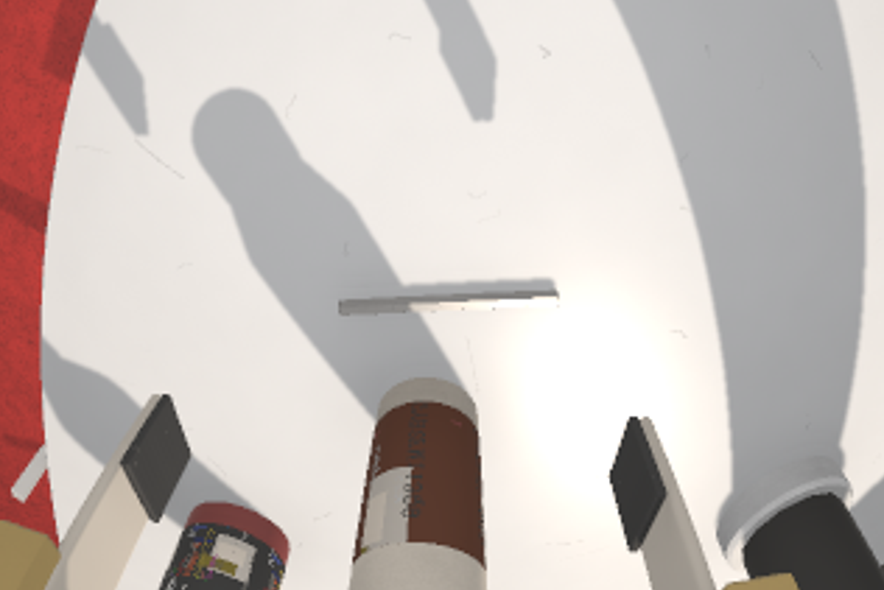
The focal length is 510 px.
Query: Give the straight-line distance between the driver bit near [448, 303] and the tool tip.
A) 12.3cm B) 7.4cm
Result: B)
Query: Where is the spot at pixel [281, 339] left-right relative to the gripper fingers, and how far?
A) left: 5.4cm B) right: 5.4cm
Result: A)
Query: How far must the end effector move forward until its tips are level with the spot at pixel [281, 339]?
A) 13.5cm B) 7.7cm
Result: B)
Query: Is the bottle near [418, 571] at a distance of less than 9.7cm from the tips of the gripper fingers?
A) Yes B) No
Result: A)
